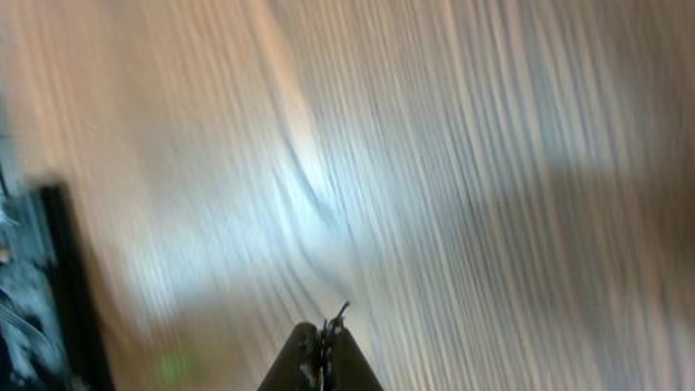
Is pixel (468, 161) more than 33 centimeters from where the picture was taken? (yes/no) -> No.
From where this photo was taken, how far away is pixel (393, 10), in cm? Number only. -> 18.3
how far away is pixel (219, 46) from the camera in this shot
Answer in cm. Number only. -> 23.1
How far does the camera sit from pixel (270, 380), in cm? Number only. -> 6.9
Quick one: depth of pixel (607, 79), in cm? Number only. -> 15.0
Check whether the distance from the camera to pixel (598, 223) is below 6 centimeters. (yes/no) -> No.
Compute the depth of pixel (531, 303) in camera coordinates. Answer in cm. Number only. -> 16.9
